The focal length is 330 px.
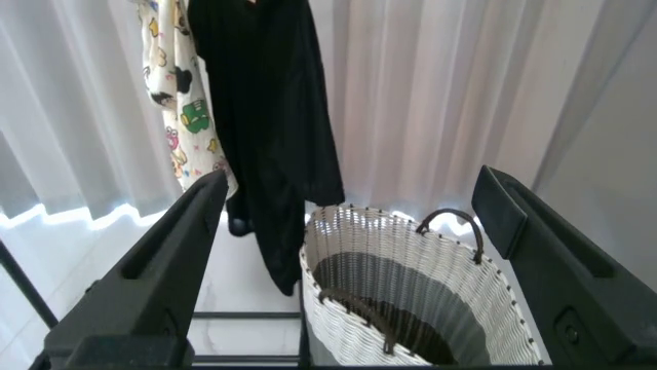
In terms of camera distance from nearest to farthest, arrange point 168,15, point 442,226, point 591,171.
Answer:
1. point 168,15
2. point 591,171
3. point 442,226

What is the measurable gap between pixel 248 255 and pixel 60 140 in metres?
0.918

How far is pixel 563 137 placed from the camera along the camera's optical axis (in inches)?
47.49

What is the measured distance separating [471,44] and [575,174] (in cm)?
57.5

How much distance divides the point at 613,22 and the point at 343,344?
1263mm

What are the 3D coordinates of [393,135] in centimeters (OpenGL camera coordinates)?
(29.1, 20.8, -139.7)

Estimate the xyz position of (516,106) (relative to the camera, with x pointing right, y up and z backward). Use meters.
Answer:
(0.734, 0.297, -1.251)

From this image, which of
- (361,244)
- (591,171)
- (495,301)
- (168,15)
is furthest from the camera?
(591,171)

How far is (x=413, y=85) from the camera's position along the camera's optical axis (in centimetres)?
127.1

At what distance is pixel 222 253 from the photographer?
4.166ft

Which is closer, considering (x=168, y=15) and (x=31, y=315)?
(x=168, y=15)

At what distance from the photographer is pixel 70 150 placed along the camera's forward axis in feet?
4.500

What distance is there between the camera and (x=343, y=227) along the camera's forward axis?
85.2 centimetres

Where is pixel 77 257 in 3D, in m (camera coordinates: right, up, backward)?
(-0.917, -0.272, -1.220)

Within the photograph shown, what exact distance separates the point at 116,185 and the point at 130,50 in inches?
25.19

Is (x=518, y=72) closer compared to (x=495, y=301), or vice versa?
(x=495, y=301)

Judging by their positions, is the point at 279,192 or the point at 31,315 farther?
the point at 31,315

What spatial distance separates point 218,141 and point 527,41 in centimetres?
110.2

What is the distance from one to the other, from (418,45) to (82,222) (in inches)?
59.13

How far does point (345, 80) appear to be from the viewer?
1263 mm

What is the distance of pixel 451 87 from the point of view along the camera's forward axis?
124.9 cm

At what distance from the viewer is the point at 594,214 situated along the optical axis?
1039 millimetres

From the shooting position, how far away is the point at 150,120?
52.11 inches
